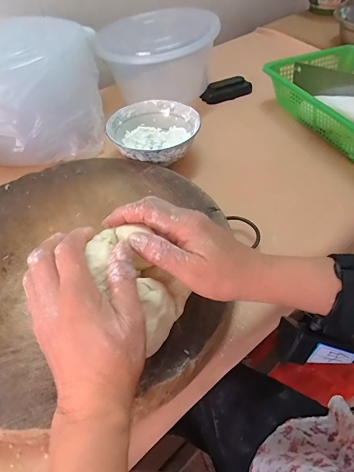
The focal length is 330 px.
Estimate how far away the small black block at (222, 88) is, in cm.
68.6
